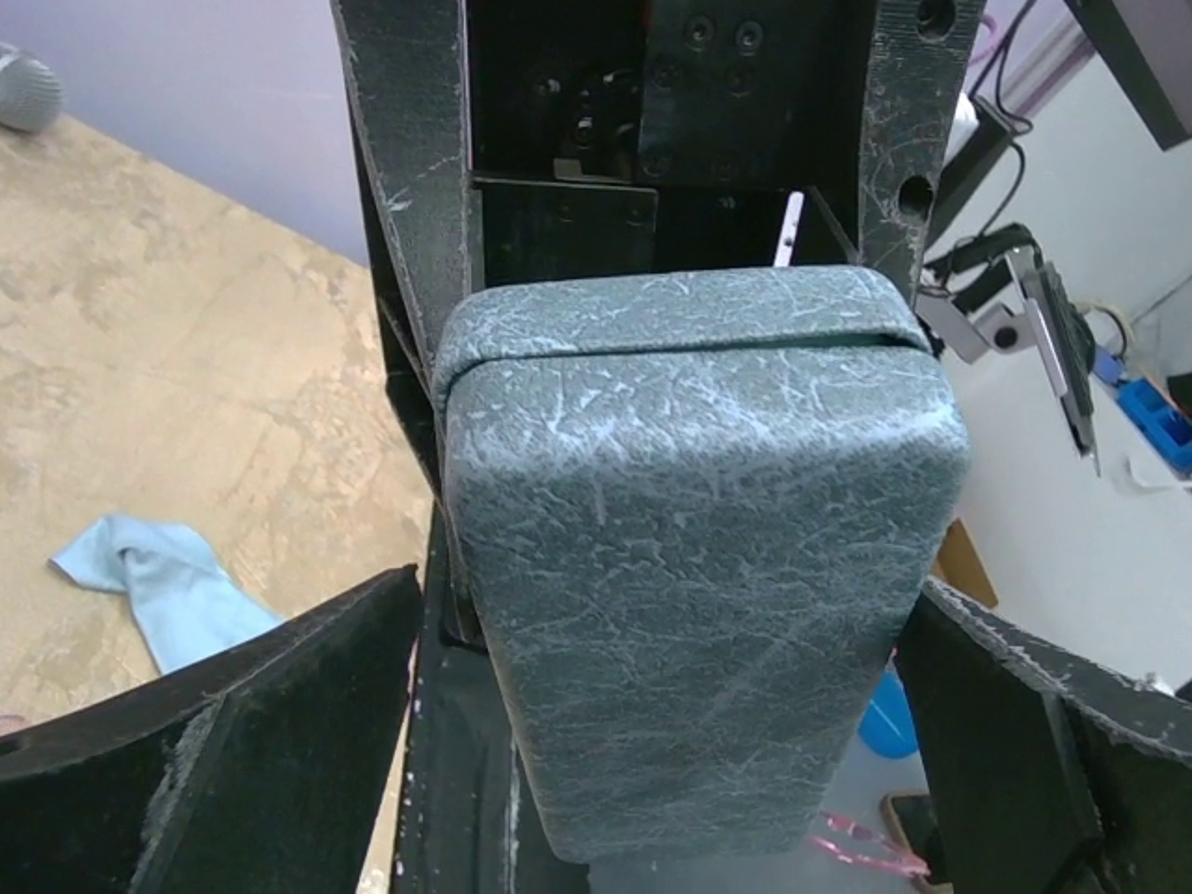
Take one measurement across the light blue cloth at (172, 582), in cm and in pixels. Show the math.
Physical size ≈ 5.0 cm
Edges: (136, 620), (209, 546)
Size in the image = √((209 - 136)² + (620 - 546)²) = 104 px
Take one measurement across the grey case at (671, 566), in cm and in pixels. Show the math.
Physical size ≈ 6.0 cm
Edges: (468, 581), (934, 548)
Size in the image = √((934 - 468)² + (581 - 548)²) = 467 px
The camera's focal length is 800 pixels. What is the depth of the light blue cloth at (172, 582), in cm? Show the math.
Depth = focal length · physical size / size in the image = 800 · 5.0 / 104 = 38.5 cm
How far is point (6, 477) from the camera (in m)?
0.396
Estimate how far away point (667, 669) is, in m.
0.121
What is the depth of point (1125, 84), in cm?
68.6
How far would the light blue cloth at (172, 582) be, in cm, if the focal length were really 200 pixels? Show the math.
Depth = focal length · physical size / size in the image = 200 · 5.0 / 104 = 9.6 cm
